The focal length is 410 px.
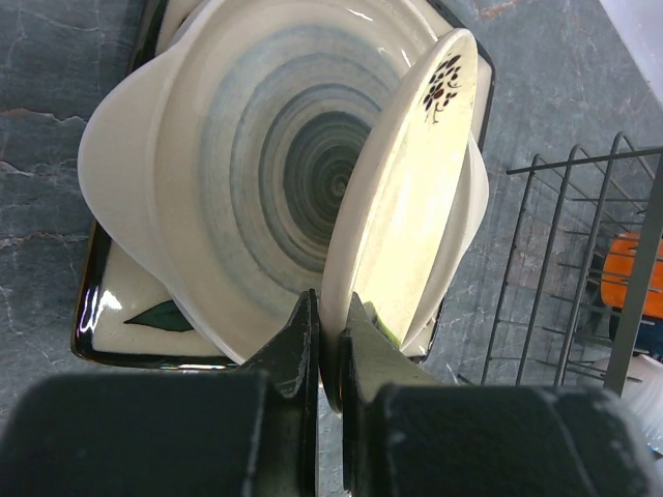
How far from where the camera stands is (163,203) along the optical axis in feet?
0.430

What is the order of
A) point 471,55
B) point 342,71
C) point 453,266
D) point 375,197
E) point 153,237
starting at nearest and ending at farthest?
1. point 375,197
2. point 153,237
3. point 471,55
4. point 342,71
5. point 453,266

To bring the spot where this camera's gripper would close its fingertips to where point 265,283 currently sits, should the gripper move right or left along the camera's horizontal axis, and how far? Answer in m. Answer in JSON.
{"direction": "left", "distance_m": 0.029}

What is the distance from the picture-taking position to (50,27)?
13.8cm

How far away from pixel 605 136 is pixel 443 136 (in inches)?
15.23

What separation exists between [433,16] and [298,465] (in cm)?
24.5

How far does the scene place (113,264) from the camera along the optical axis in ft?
0.477

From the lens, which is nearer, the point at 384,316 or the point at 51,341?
the point at 51,341

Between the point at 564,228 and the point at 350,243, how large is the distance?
0.401 meters

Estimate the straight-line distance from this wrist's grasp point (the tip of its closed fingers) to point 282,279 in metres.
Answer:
0.038

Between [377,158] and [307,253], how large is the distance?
92 millimetres

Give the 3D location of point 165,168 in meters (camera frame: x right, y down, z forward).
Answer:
(-0.056, -0.026, 0.130)

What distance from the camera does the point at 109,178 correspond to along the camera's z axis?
0.384 ft

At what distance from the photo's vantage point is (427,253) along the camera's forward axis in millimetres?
212

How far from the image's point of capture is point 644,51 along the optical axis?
0.505 metres

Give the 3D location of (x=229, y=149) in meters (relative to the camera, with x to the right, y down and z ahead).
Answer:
(-0.041, -0.039, 0.156)

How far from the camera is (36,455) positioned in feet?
0.099

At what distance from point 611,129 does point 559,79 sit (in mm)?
155

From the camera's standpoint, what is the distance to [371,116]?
202mm

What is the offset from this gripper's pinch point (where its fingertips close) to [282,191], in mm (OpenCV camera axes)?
(-22, -44, 26)

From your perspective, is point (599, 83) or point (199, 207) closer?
point (199, 207)

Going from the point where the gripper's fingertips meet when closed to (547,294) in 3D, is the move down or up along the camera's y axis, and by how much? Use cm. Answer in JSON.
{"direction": "down", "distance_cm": 2.8}

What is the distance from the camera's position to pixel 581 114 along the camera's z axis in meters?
0.413

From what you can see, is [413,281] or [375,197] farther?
[413,281]

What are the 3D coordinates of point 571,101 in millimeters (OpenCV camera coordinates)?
(230, -146, 395)

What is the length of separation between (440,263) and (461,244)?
22mm

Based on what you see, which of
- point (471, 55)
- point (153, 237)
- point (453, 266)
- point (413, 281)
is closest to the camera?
point (153, 237)
